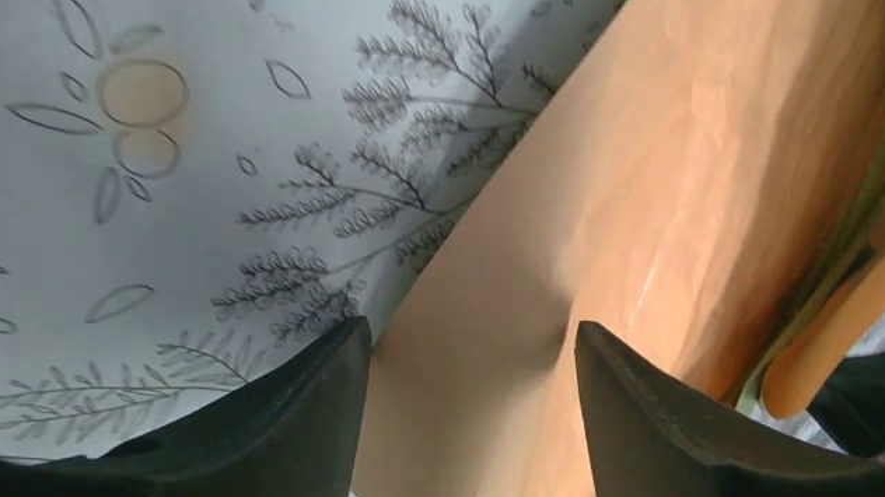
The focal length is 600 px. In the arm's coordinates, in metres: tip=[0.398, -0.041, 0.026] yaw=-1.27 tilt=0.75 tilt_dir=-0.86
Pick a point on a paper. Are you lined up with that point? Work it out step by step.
Paper: at (217, 97)
Going straight down, the gripper lands at: (430, 293)
Offset right in the picture: about -0.042 m
Offset up in the picture: about 0.064 m
Picture right, in the arm's axes = (cos(yaw), sin(yaw)) = (cos(-1.27), sin(-1.27)) = (0.296, -0.955)
Picture up, in the arm's axes = (-sin(yaw), cos(yaw)) = (0.955, 0.296)
Move = offset right * picture right + offset up * picture up = -0.042 * (0.296, -0.955) + 0.064 * (0.955, 0.296) = (0.049, 0.059) m
Goal = tip + move = (0.398, -0.041) + (0.049, 0.059) = (0.447, 0.018) m
Distance to move = sqrt(0.049^2 + 0.059^2) = 0.077 m
Lined up (within 0.02 m)? 0.077 >= 0.02, so no
